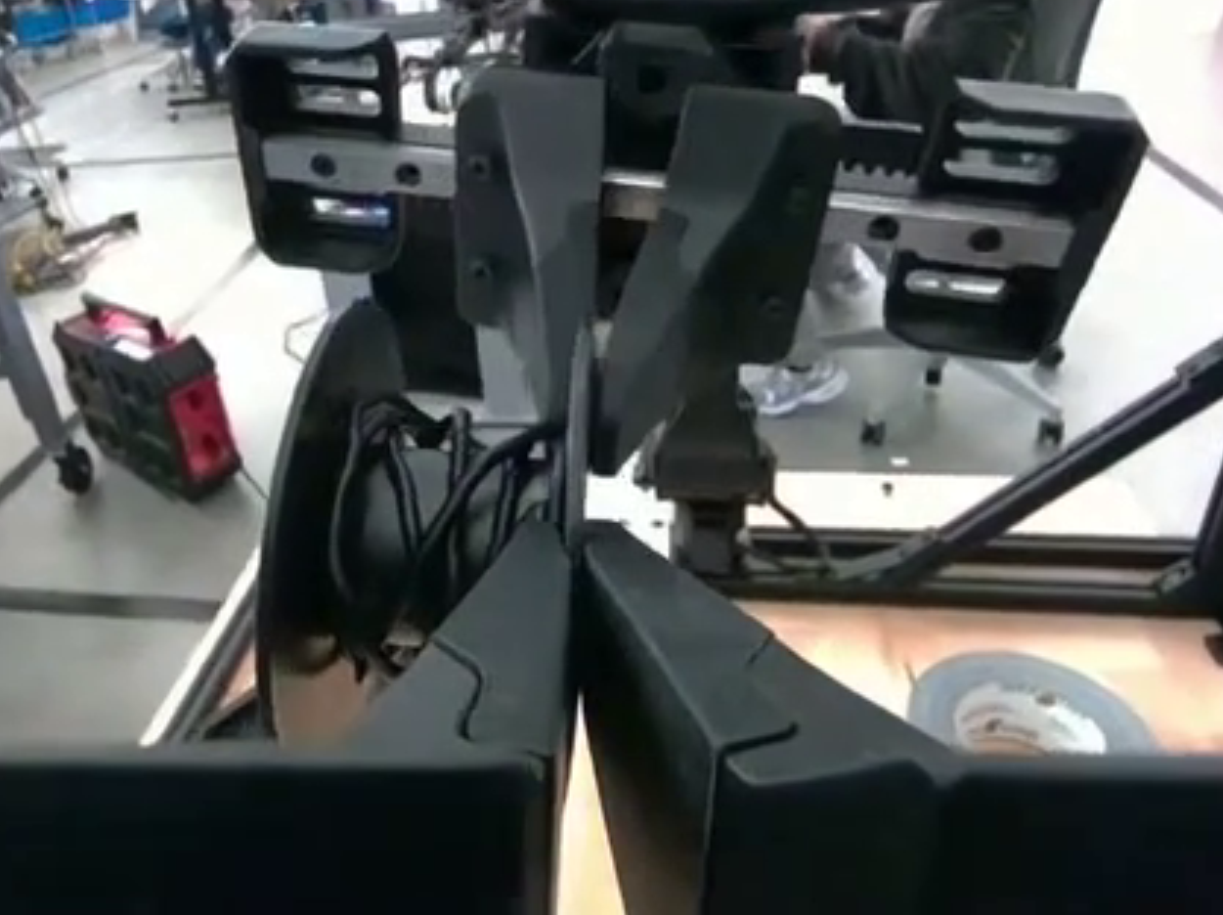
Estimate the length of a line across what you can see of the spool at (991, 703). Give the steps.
Actual size ≈ 12.7 cm
Endpoints: (907, 703), (1127, 703)
Size in pixels = 1127 − 907 = 220 px
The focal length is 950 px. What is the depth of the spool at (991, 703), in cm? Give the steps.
Depth = focal length × actual size ÷ size in pixels = 950 × 12.7 ÷ 220 = 54.8 cm
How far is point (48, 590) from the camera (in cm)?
207.0
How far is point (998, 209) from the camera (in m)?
0.188
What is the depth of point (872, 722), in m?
0.061
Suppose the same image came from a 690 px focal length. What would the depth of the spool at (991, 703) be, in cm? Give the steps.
Depth = focal length × actual size ÷ size in pixels = 690 × 12.7 ÷ 220 = 39.8 cm
